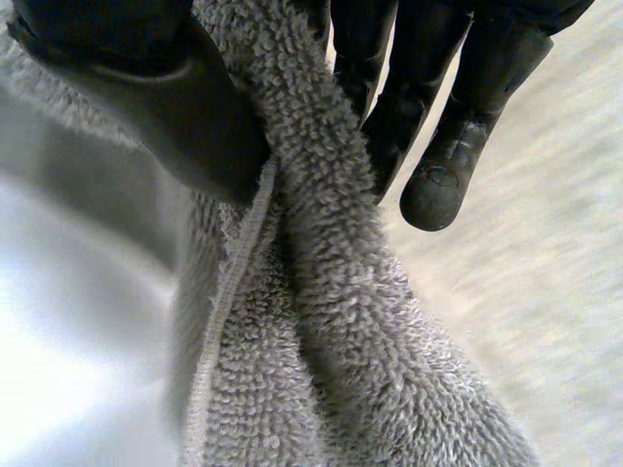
Please report the distance between the lens and the spot at (606,36). -> about 55.0 centimeters
Tell me the distance from the camera to the spot at (595,142). -> about 55.5 centimeters
Could you tell me how far apart the spot at (550,378) and the spot at (613,232) really are? -> about 23.6 centimeters
